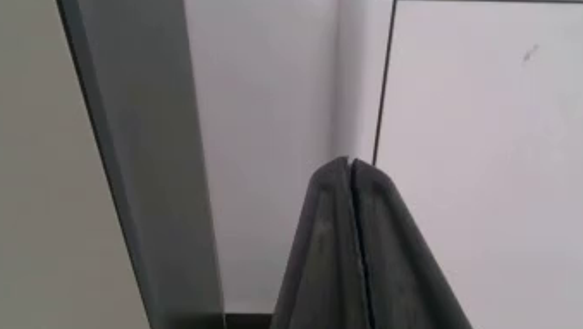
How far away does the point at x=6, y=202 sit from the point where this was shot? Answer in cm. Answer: It's 39.9 cm away.
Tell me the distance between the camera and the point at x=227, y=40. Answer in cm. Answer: Close to 58.6 cm.
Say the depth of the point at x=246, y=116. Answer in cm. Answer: Depth: 63.9 cm.
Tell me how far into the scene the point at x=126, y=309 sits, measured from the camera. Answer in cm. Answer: It's about 46.9 cm away.
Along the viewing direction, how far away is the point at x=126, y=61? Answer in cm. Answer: I'd say 39.6 cm.
